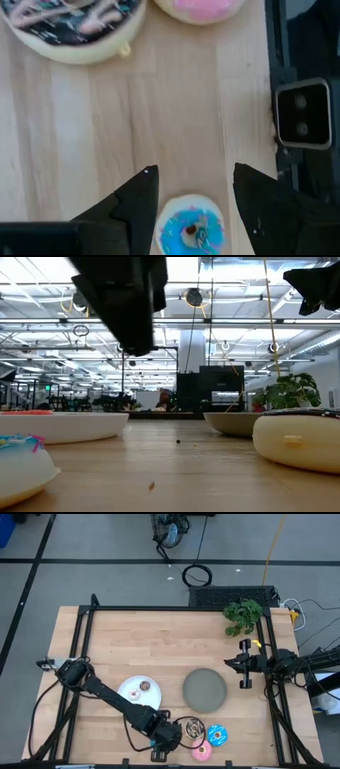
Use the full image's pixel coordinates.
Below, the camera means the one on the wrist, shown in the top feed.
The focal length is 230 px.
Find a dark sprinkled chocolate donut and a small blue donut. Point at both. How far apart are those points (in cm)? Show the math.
Dark sprinkled chocolate donut: at (72, 26), depth ≈ 12.4 cm
Small blue donut: at (191, 228), depth ≈ 15.5 cm
Offset across the image ≈ 14.1 cm
Depth offset = 15.5 - 12.4 = 3.1 cm
Distance = sqrt(offset across the image^2 + depth offset^2) = sqrt(14.1^2 + 3.1^2) = 14.4 cm
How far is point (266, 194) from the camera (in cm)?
7.4
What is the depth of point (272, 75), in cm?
18.3
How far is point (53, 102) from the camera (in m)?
0.150
